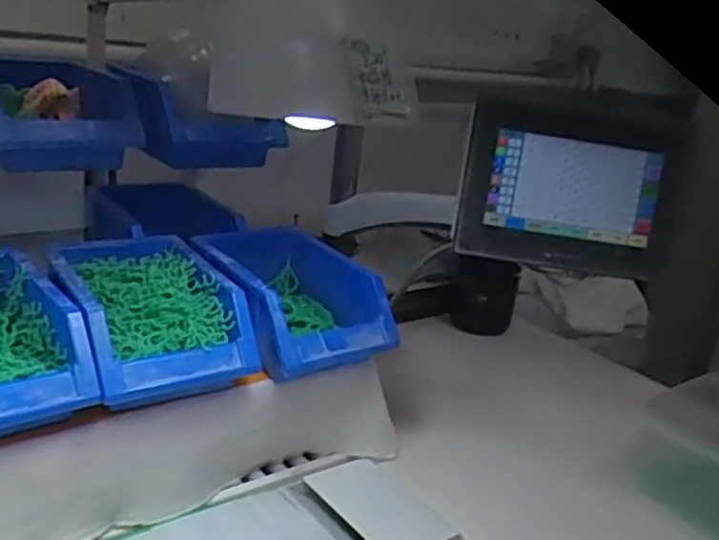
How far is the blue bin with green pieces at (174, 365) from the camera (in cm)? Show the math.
Edges: (87, 331), (246, 297)
Physical span ≈ 13.4 cm
Span in pixels = √((246 - 87)² + (331 - 297)²) = 163 px
Focal length ≈ 730 px
Depth = focal length · physical span / span in pixels = 730 · 13.4 / 163 = 60.0 cm
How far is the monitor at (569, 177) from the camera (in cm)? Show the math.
Edges: (463, 167), (676, 201)
Physical span ≈ 19.6 cm
Span in pixels = √((676 - 463)² + (201 - 167)²) = 216 px
Depth = focal length · physical span / span in pixels = 730 · 19.6 / 216 = 66.2 cm
